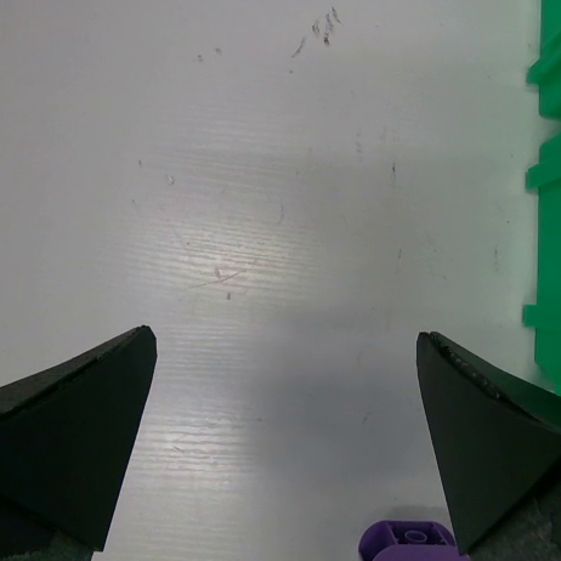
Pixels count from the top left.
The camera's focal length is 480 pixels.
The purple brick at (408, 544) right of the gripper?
Yep

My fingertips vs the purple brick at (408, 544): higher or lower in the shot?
Higher

